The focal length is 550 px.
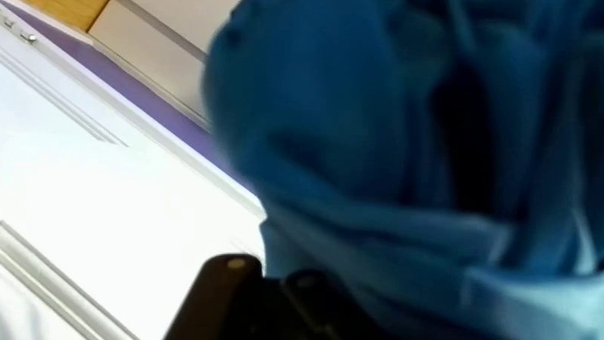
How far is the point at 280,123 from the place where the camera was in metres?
0.111

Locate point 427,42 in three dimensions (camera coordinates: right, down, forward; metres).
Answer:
(0.025, -0.025, 0.108)

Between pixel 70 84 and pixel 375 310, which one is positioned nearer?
pixel 375 310

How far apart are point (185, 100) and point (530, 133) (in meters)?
1.460

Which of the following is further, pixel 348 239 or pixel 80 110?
pixel 80 110

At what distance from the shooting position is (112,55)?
1.568 meters

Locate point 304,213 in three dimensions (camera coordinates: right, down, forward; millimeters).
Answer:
(1, 9, 113)

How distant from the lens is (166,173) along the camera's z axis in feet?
2.555

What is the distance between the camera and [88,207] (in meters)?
0.516

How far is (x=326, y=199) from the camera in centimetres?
10.9

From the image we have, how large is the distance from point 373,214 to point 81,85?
3.140 ft

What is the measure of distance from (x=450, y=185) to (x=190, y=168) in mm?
814

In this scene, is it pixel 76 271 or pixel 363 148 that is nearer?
pixel 363 148

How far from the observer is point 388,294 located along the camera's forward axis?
0.343 feet

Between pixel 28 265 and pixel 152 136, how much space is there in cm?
57.3

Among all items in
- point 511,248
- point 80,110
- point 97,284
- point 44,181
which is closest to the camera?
point 511,248

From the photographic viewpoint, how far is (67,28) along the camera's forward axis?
1465 millimetres

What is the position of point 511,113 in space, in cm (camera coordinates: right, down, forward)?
(3.9, -1.0, 9.9)

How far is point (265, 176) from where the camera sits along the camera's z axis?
112mm

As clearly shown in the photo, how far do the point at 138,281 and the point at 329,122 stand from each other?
14.43 inches

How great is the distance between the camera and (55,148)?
1.997 feet

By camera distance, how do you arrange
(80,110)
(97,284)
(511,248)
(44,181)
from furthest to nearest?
(80,110) → (44,181) → (97,284) → (511,248)
